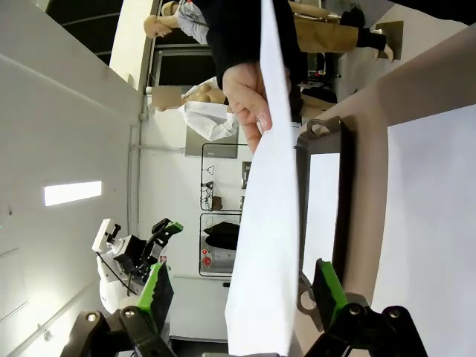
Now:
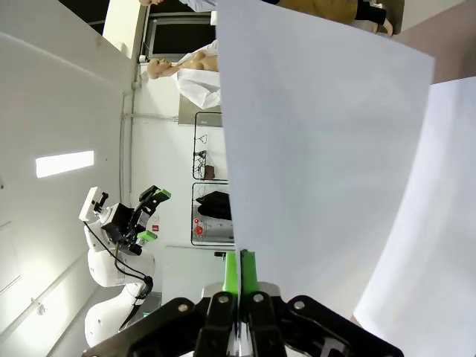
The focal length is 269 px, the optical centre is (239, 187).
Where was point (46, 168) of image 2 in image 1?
[54, 197]
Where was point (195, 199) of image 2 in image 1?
[203, 230]
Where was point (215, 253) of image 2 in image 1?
[223, 284]
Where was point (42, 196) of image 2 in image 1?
[50, 225]
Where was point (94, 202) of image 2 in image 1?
[107, 234]
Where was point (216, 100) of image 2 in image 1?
[222, 132]
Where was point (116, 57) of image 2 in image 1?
[123, 89]
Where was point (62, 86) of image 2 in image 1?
[70, 116]
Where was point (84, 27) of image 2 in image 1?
[91, 58]
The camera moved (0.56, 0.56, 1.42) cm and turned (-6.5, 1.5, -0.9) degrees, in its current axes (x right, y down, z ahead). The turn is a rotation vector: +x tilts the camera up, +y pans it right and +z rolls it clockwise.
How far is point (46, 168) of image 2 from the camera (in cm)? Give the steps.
Same point in image 1: (54, 197)
Lens distortion: too large to triangulate
Estimated depth ≈ 206.6 cm
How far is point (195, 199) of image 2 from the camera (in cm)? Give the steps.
Same point in image 1: (203, 230)
Lens distortion: small
Without the rotation = (203, 230) rotated by (6.5, -1.5, 0.9) degrees = (196, 199)
Shift in x = 196 − 195 = 1 px, too small to triangulate
Estimated depth ≈ 453.8 cm
